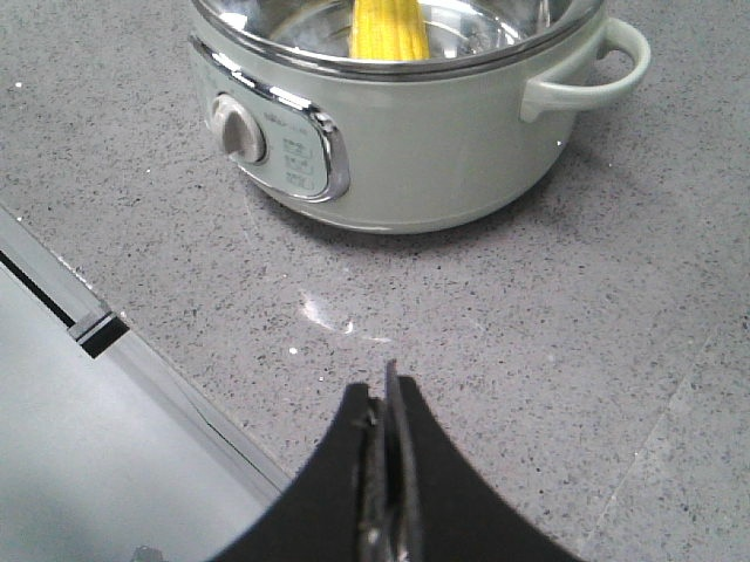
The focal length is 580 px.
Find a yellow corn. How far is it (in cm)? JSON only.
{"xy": [387, 29], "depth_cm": 35.1}
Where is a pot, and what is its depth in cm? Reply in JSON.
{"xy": [410, 152], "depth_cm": 29.4}
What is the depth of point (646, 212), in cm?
38.5
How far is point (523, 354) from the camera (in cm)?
33.0
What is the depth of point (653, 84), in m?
0.460
